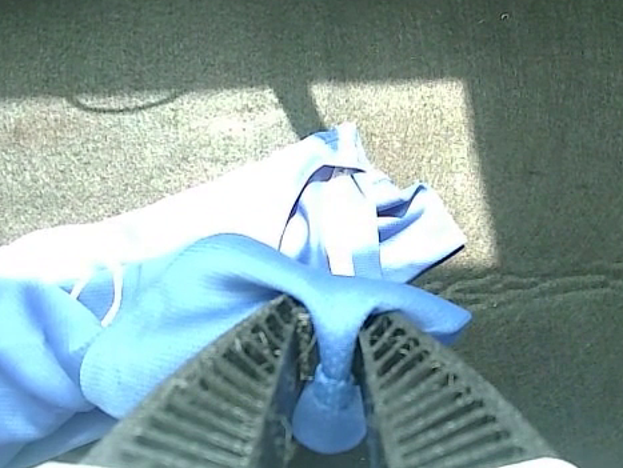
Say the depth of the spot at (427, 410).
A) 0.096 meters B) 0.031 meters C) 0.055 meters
A
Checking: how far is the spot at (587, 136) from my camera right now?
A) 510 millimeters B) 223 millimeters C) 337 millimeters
C
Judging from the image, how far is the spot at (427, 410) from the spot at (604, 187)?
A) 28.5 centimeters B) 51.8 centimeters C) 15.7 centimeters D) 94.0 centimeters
A
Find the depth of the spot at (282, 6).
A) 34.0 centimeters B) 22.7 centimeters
A
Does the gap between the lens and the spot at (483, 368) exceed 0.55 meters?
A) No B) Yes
A
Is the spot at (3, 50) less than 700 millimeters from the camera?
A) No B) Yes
B
